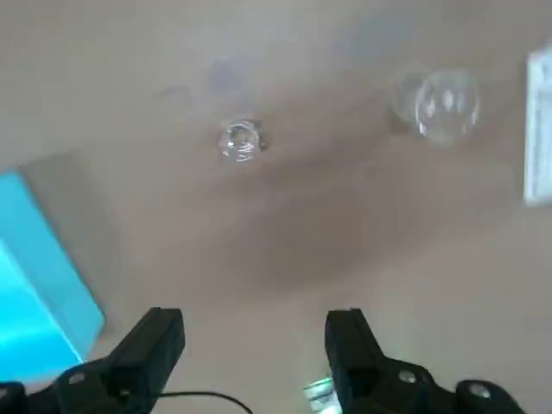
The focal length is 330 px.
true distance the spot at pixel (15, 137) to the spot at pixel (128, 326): 36.9 centimetres
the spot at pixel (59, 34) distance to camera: 43.1 centimetres
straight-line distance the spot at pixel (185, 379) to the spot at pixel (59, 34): 63.9 centimetres
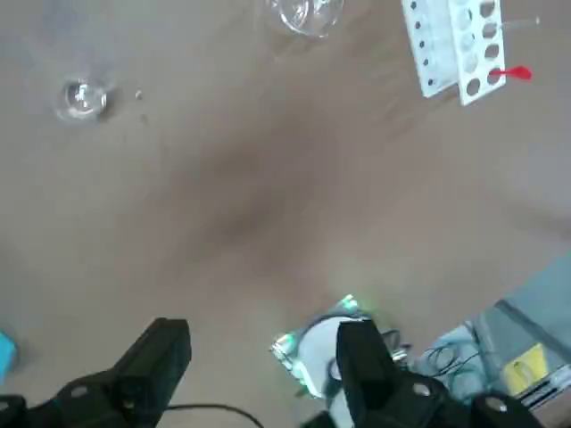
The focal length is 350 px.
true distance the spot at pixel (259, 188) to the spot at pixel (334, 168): 12.9 centimetres
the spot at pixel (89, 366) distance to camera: 60.1 centimetres
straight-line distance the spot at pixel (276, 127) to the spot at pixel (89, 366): 52.3 centimetres
